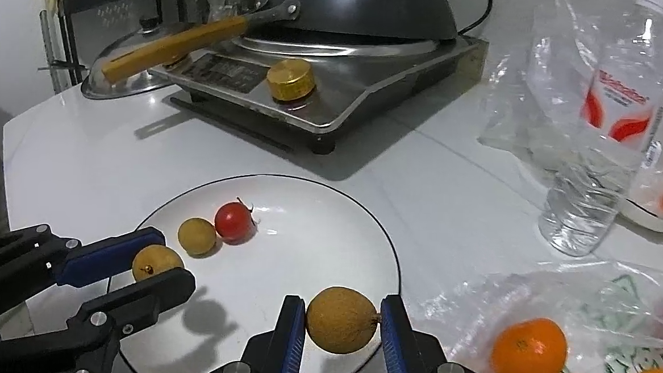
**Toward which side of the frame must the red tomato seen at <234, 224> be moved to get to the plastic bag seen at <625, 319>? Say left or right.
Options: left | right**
right

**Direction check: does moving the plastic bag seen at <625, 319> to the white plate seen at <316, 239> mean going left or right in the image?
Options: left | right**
left

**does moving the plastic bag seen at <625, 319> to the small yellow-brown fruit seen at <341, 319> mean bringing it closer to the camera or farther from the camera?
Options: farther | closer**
closer

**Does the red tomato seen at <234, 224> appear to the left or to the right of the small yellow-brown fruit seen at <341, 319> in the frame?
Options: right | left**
left

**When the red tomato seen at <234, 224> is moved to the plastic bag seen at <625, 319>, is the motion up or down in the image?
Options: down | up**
down

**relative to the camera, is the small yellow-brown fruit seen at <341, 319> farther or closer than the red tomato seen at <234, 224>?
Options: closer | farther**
closer

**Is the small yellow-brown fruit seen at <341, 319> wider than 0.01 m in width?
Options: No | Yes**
Yes

